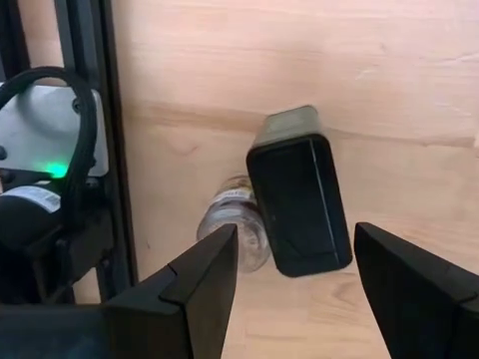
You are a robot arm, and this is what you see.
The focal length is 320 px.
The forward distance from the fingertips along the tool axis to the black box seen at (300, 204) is 17 mm.
